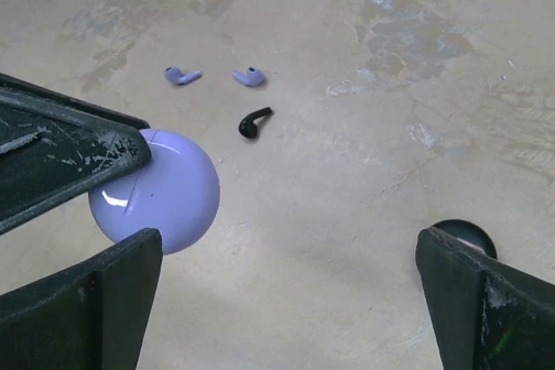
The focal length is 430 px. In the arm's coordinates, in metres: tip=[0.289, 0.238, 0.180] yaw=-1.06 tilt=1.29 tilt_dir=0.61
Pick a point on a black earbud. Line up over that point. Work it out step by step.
Black earbud: pixel (247, 128)
Where the gripper would land: (367, 300)
Gap right in the image ≈ -0.087 m
Gap up in the image ≈ 0.139 m
Image right, in the arm's axes = (cos(yaw), sin(yaw)) = (cos(-1.06), sin(-1.06)) = (0.489, -0.872)
Image up, in the arm's axes = (-sin(yaw), cos(yaw)) = (0.872, 0.489)
Move = gap right × image right + gap up × image up = -0.087 × (0.489, -0.872) + 0.139 × (0.872, 0.489) = (0.079, 0.144) m
New position = tip + move = (0.289, 0.238) + (0.079, 0.144) = (0.368, 0.382) m
Distance to move = √(0.079² + 0.144²) = 0.164 m
Already lined up (within 0.02 m)? 0.164 ≥ 0.02, so no
